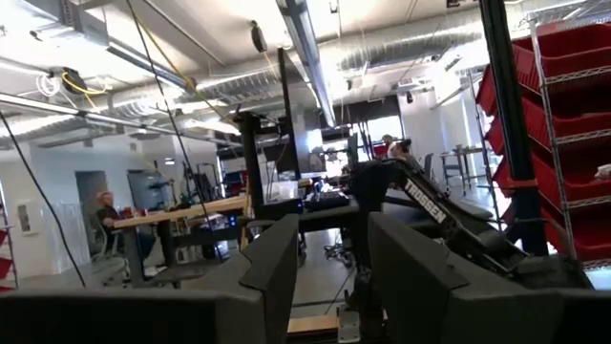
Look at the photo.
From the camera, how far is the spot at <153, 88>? 4.58 m
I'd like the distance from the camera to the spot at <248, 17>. 3.72 m
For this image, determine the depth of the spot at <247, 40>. 4.17 m
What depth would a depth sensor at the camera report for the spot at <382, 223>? 0.10 m
